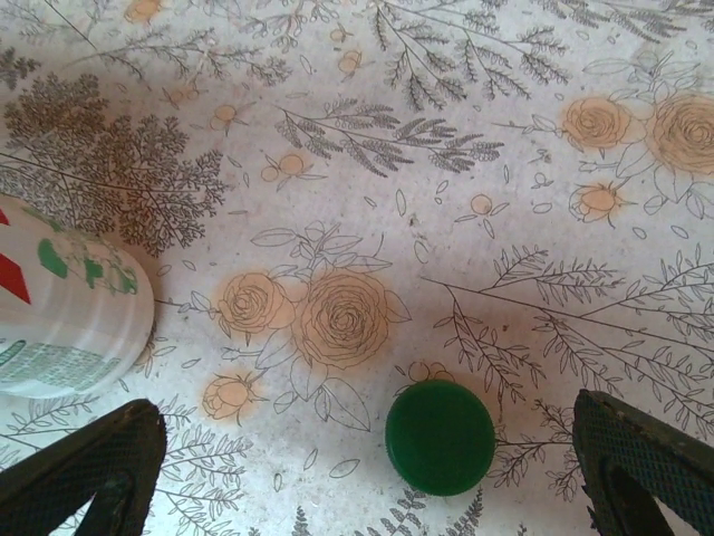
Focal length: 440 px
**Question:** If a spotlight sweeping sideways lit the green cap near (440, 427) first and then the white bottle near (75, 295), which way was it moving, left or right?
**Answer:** Left.

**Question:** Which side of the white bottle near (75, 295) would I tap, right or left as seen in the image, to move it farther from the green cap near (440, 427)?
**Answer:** Right.

